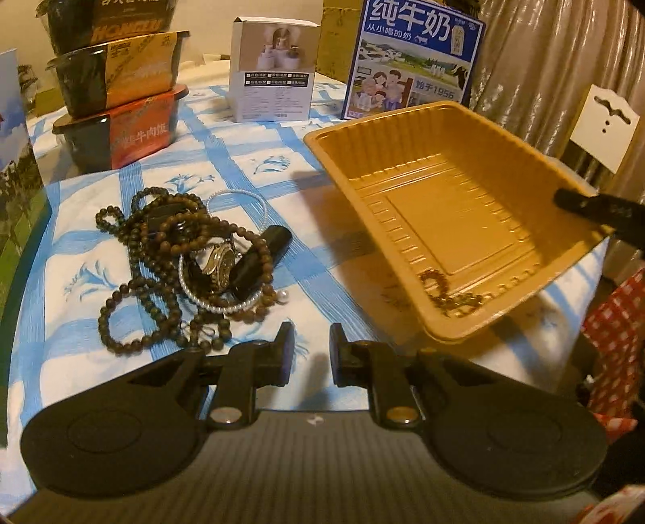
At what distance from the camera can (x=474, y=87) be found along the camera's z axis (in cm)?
158.1

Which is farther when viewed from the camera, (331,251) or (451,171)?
(451,171)

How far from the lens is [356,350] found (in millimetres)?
100

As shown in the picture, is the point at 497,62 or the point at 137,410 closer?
the point at 137,410

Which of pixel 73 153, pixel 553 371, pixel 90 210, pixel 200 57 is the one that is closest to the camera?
pixel 553 371

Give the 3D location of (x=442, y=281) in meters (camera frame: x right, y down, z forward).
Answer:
(0.109, 0.022, 0.240)

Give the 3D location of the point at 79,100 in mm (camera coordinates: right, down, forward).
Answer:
(-278, -185, 237)

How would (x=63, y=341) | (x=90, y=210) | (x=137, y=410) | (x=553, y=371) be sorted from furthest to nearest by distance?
(x=90, y=210) → (x=553, y=371) → (x=63, y=341) → (x=137, y=410)

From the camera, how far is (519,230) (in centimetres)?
25.8

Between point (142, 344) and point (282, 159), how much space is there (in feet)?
0.95

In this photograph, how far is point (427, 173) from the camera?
0.34 m

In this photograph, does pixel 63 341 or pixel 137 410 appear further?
pixel 63 341

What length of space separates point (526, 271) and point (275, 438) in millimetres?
269

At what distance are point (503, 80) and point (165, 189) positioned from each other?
2002 millimetres

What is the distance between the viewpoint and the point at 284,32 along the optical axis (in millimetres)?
381

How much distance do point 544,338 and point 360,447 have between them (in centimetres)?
26.6

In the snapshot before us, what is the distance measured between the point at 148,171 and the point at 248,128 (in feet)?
0.62

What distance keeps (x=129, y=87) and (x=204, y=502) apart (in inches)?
15.90

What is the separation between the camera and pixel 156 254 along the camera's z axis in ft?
0.70

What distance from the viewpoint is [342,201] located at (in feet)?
1.06

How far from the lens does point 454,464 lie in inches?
1.62

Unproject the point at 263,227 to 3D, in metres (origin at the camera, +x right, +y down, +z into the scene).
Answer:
(-0.047, -0.026, 0.270)

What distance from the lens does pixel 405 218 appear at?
0.30m
